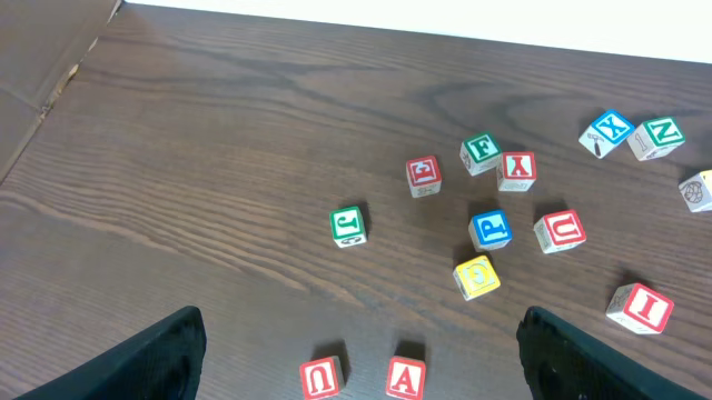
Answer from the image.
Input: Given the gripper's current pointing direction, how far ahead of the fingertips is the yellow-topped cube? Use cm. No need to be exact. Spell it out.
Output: Nineteen centimetres.
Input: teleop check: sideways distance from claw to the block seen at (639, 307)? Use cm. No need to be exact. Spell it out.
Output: Twenty-three centimetres right.
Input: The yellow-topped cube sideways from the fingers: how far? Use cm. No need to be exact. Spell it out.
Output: Ten centimetres right.
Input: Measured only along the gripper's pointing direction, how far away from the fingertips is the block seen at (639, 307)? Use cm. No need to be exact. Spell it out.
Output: Sixteen centimetres.
